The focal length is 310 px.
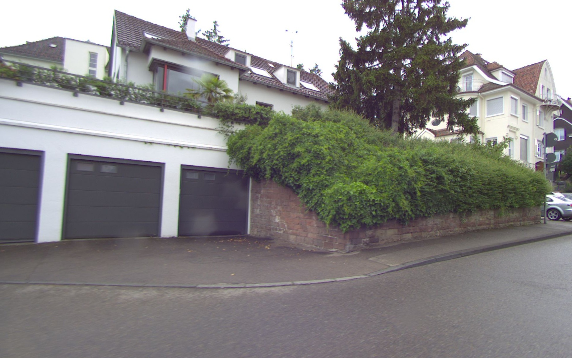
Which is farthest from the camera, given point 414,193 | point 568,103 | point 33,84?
point 568,103

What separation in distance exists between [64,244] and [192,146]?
462cm

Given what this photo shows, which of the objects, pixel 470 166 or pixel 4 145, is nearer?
pixel 4 145

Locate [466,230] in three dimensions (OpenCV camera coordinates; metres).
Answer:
(5.77, 1.58, 9.89)

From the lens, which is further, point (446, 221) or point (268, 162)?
point (446, 221)

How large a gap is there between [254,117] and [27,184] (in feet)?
24.2

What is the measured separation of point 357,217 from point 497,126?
28190mm

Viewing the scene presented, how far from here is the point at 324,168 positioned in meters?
8.28

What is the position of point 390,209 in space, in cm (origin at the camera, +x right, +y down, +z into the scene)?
(265, 74, 789)

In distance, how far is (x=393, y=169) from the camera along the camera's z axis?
7.87 m

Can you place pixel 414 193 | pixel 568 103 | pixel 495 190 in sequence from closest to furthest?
pixel 414 193
pixel 495 190
pixel 568 103

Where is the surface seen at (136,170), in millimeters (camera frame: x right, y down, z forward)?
(-4793, -259, 10141)

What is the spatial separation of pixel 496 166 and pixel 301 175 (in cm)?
751

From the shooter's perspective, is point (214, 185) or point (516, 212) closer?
point (214, 185)

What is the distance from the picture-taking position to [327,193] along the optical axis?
755 cm

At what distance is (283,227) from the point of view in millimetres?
9761

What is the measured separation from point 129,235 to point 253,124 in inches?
207

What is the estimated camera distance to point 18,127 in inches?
337

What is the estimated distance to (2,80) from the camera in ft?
28.3

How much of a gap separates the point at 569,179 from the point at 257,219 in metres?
34.8

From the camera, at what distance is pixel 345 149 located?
30.0ft

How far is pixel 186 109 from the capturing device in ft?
36.8

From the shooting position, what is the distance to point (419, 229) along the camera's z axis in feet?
29.2
